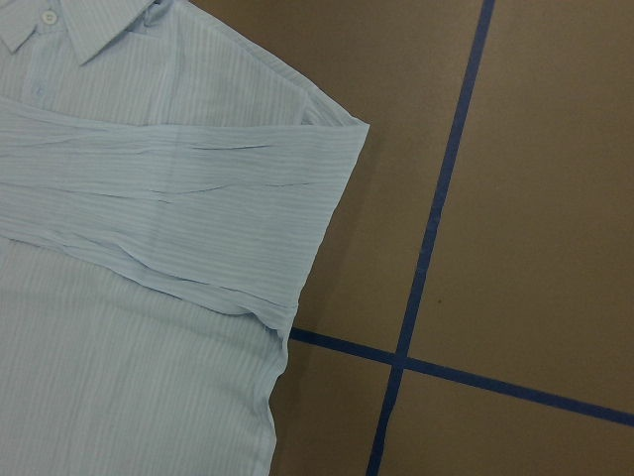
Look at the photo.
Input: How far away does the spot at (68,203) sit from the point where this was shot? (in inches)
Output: 15.8 in
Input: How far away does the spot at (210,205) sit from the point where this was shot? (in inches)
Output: 15.6 in
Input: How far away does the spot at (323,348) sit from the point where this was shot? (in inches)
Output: 15.3 in
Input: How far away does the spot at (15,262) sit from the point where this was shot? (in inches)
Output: 15.7 in
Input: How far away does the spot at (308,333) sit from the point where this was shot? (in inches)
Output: 15.3 in
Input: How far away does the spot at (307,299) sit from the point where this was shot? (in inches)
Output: 15.4 in
